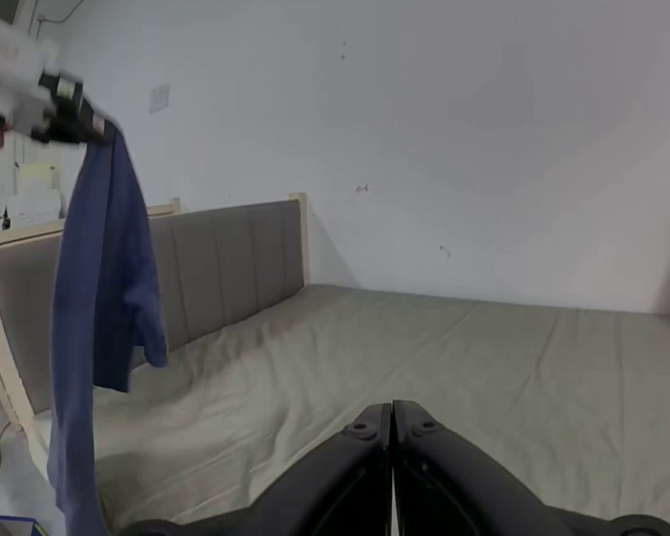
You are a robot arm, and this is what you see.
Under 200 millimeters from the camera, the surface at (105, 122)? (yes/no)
no
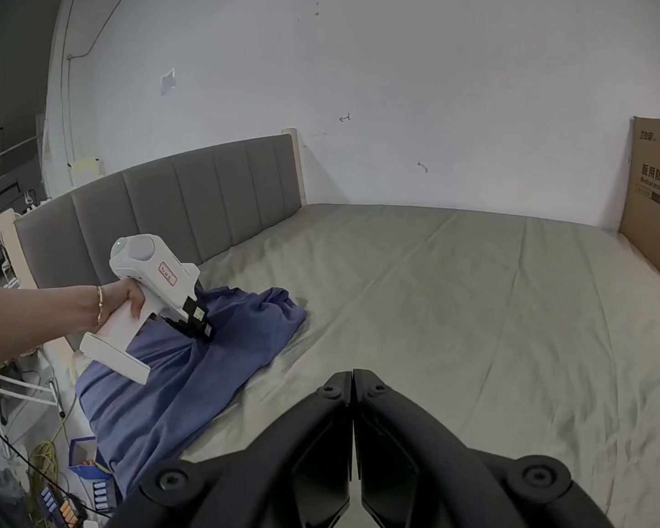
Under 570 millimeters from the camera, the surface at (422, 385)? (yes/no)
yes
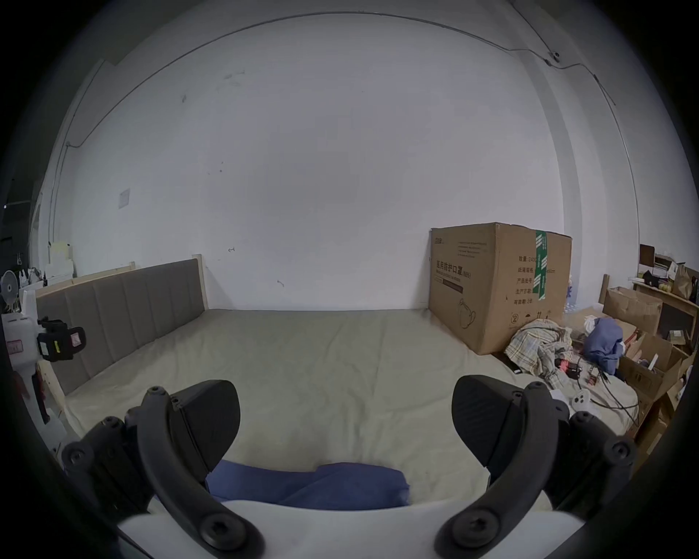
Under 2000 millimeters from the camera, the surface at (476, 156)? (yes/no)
yes
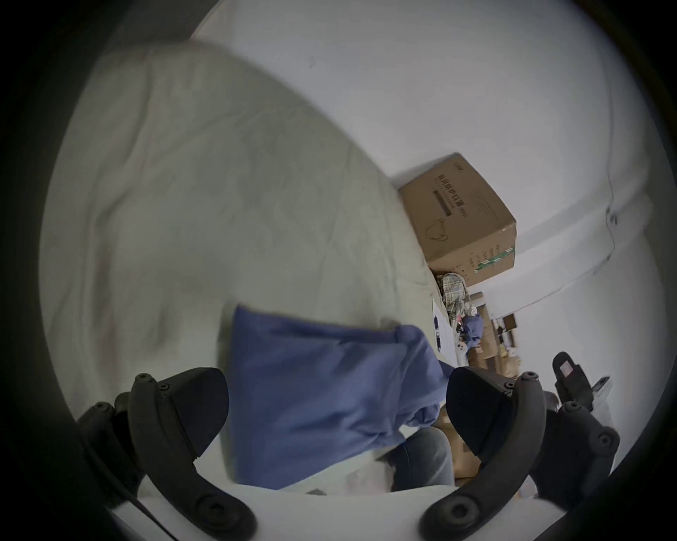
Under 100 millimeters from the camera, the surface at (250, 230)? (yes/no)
no
